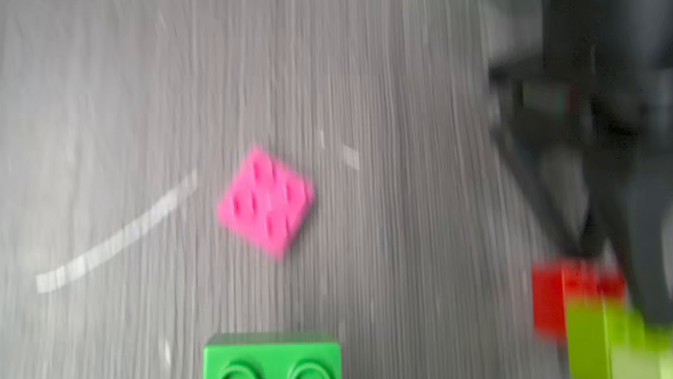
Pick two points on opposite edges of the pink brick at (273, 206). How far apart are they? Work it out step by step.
True size ≈ 3.4 cm
Opposite edges: (231, 180), (302, 224)
Size in pixels = √((302 - 231)² + (224 - 180)²) = 84 px
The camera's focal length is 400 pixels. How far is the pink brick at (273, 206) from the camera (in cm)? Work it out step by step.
Distance from the camera = focal length · true size / size in pixels = 400 · 3.4 / 84 = 16.2 cm
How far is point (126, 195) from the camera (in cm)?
17.7
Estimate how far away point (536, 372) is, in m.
0.191
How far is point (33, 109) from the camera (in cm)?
17.8
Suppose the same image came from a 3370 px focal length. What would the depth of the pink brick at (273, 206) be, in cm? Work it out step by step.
Distance from the camera = focal length · true size / size in pixels = 3370 · 3.4 / 84 = 136.4 cm
